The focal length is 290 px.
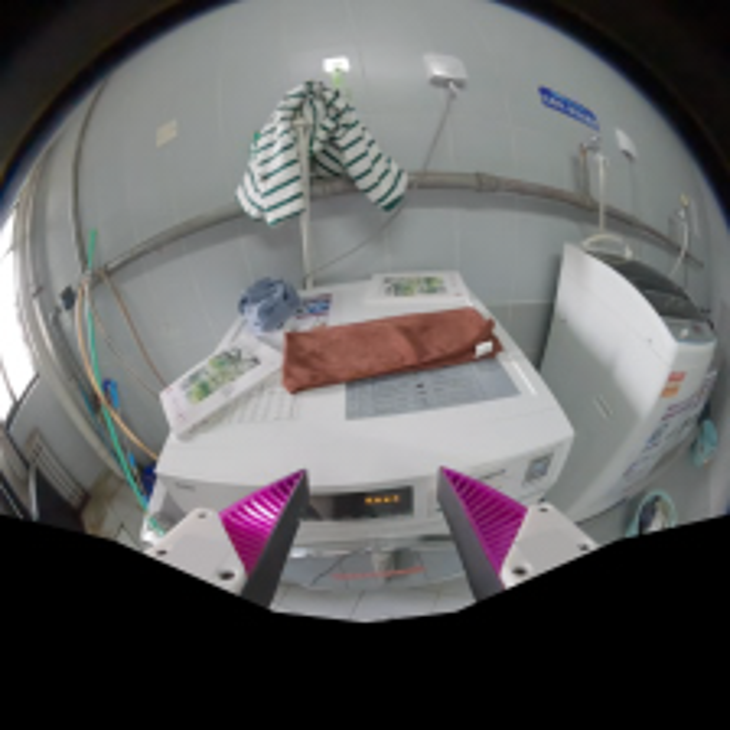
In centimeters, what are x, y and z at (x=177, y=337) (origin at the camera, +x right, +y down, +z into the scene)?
(-67.7, -9.7, 86.2)

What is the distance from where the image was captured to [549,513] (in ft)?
0.27

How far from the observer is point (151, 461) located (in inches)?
48.83

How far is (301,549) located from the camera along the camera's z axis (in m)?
0.37

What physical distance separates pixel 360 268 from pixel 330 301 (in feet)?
0.52

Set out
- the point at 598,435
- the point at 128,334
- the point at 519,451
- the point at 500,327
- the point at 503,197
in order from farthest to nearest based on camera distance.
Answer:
the point at 128,334 > the point at 503,197 > the point at 598,435 > the point at 500,327 > the point at 519,451

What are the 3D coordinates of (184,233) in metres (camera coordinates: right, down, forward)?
(-0.486, -0.351, 0.586)

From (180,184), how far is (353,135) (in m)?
0.53

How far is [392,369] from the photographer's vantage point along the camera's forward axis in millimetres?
421

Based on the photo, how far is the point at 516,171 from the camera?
22.77 inches

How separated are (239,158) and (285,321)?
0.48m

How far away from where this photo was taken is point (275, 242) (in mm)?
713

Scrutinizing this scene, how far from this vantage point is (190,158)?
1.691 ft

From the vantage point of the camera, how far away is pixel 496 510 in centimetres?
9.8

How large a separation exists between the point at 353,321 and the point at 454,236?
40.5 cm

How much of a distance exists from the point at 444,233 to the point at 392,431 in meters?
0.61

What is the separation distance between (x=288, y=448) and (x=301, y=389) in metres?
0.11

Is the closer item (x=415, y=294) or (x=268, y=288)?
(x=415, y=294)

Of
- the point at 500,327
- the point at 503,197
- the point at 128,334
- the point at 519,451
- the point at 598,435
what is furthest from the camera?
the point at 128,334

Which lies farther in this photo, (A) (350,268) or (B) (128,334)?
(B) (128,334)

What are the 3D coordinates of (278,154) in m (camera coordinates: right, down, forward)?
(-0.164, -0.394, 0.409)

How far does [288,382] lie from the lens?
41.9 cm

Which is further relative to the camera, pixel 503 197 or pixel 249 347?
pixel 503 197
